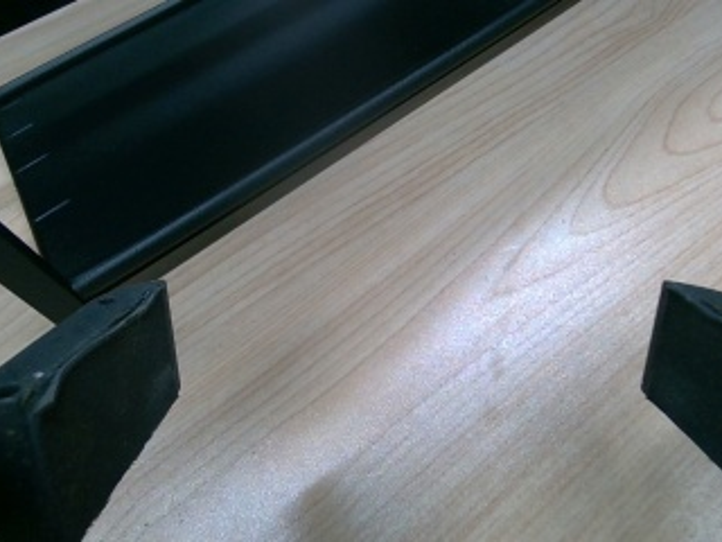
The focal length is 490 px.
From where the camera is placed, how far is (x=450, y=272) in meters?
0.188

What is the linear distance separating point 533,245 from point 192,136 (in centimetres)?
17.6

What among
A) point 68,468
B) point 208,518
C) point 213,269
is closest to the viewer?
point 68,468

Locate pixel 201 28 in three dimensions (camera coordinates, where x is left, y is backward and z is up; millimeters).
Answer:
(109, -334, 166)

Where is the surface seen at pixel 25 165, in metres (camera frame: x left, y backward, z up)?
(0.185, -0.268, 0.058)

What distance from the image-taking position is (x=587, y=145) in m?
0.214

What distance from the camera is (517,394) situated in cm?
15.3

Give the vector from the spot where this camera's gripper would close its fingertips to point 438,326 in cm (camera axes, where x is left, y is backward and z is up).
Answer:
(-1.9, -6.1, -1.2)

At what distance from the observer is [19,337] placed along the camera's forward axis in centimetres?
21.3

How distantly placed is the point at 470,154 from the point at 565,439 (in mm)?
133

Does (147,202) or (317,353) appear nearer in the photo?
(317,353)

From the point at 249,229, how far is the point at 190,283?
3.6cm

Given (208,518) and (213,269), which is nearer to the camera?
(208,518)

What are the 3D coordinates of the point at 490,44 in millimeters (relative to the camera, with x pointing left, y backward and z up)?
(-70, -265, 123)

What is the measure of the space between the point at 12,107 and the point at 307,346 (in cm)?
28.7

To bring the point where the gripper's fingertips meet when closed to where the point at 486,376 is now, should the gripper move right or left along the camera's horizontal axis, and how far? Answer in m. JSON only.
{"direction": "right", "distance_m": 0.032}

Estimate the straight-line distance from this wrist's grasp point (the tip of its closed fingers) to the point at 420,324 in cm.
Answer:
6.5

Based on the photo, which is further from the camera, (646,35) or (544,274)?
(646,35)

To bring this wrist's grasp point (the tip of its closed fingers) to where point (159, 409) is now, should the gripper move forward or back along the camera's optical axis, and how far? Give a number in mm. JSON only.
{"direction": "back", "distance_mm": 27}

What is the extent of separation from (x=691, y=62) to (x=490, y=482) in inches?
8.76

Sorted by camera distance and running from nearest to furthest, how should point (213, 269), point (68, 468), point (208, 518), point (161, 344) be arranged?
point (68, 468) → point (161, 344) → point (208, 518) → point (213, 269)

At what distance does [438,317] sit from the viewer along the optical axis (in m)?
0.177

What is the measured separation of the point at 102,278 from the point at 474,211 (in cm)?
15.8

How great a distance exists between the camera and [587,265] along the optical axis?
0.177 m

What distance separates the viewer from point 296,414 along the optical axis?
0.543 feet

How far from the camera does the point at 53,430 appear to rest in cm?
6.0

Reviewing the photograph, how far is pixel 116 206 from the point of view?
23.0 cm
